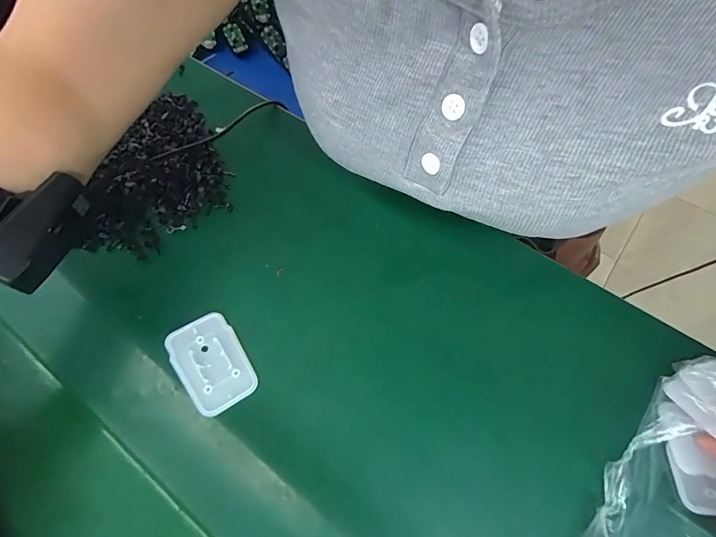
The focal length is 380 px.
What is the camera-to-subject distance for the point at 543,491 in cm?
24.3

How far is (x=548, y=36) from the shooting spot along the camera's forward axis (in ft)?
0.492

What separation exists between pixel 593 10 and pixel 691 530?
29.2 centimetres

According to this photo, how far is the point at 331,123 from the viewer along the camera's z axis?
0.722ft

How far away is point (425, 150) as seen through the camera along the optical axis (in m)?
0.199

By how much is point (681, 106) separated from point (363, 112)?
0.141 m

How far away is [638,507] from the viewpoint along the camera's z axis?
0.229 meters

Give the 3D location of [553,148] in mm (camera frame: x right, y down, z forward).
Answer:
(93, -57, 180)

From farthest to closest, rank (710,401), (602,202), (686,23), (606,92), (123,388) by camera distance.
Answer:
(123,388) → (710,401) → (602,202) → (606,92) → (686,23)

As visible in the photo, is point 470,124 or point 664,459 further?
point 664,459

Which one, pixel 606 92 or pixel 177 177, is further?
pixel 177 177

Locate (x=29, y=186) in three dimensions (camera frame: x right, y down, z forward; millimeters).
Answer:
(-200, -50, 231)

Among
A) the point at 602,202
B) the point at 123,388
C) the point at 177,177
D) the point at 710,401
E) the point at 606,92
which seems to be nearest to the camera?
the point at 606,92

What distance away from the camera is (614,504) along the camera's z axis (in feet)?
0.748

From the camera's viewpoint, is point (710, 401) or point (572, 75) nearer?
point (572, 75)

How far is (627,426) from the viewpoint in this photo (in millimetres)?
248

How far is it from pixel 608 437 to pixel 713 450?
0.189 ft

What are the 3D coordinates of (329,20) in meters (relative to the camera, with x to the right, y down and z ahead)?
(-0.014, -0.122, 0.186)

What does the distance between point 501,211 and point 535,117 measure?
49mm

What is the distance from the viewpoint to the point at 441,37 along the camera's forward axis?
0.169 m

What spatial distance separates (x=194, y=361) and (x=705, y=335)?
1.239 m

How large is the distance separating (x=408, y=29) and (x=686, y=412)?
0.894 feet

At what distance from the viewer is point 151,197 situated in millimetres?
335
